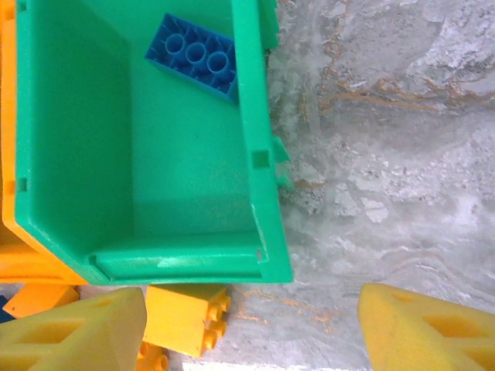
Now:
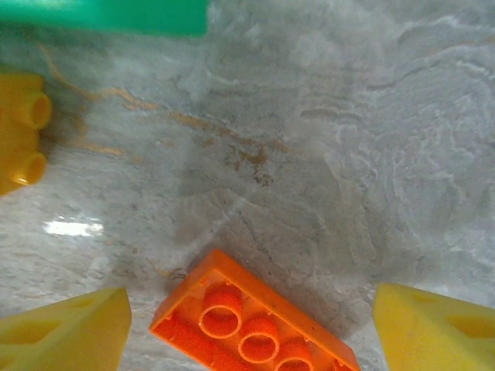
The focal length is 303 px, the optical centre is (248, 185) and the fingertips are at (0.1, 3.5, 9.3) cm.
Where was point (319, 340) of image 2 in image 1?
out of view
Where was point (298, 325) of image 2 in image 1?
out of view
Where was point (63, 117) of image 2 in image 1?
[234, 304]
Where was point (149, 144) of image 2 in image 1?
[271, 314]
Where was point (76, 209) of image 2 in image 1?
[237, 349]
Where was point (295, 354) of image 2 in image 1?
out of view
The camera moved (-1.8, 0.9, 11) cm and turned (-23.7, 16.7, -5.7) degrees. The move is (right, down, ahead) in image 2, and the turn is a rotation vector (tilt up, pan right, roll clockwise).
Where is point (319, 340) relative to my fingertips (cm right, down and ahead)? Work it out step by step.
Match in image 1: out of view, so can't triangulate
Depth ~ 10.0 cm
Right of the camera = (x - centre x) * depth / focal length = (319 - 248) * 10.0 / 303 = 2.3 cm
Down from the camera = (y - centre y) * depth / focal length = (340 - 185) * 10.0 / 303 = 5.1 cm
Offset = (right, down, depth) - fingertips = (2.3, 5.1, 10.0) - (0.1, 3.5, 9.3) = (2.2, 1.6, 0.7) cm
Between the fingers? maybe
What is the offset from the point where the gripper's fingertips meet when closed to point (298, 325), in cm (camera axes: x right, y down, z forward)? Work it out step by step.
Match in image 1: out of view, so can't triangulate
Depth ~ 9.8 cm
Right of the camera = (x - centre x) * depth / focal length = (298 - 248) * 9.8 / 303 = 1.6 cm
Down from the camera = (y - centre y) * depth / focal length = (325 - 185) * 9.8 / 303 = 4.5 cm
Offset = (right, down, depth) - fingertips = (1.6, 4.5, 9.8) - (0.1, 3.5, 9.3) = (1.5, 1.0, 0.5) cm
Between the fingers? maybe
